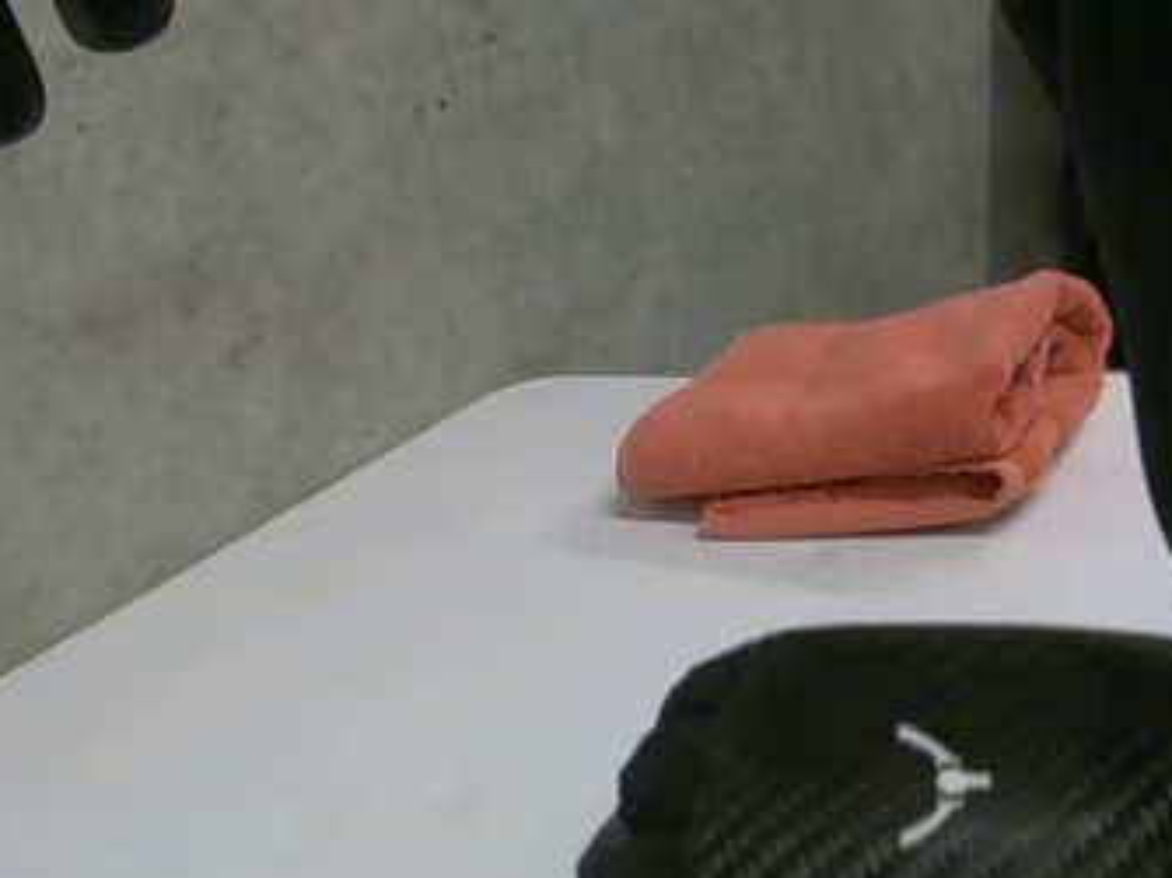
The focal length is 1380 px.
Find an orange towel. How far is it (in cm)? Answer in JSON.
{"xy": [876, 407], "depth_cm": 61.8}
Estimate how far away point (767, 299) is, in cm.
131.7
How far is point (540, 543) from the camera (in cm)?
72.4
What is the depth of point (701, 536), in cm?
67.5
